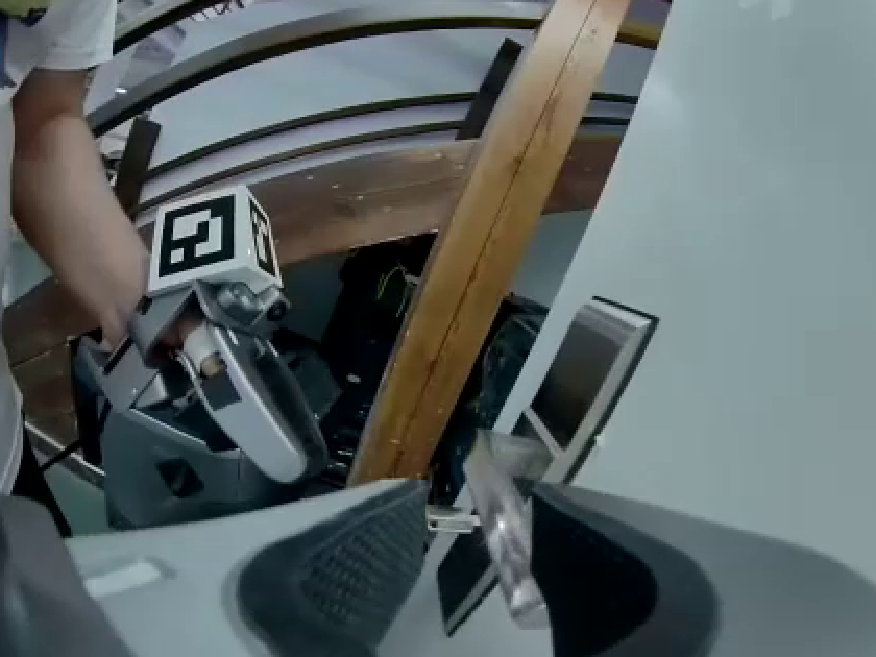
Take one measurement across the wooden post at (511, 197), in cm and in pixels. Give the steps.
Actual size: about 14.6 cm
Edges: (468, 178), (541, 210)
Size in pixels = sqrt((541 - 468)^2 + (210 - 178)^2) = 80 px
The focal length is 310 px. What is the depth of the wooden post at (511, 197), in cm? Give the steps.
Distance = focal length * actual size / size in pixels = 310 * 14.6 / 80 = 56.6 cm
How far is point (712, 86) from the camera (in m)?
0.162
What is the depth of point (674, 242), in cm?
17.1
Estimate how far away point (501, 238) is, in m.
0.565
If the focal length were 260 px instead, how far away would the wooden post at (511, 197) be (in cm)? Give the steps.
Distance = focal length * actual size / size in pixels = 260 * 14.6 / 80 = 47.5 cm
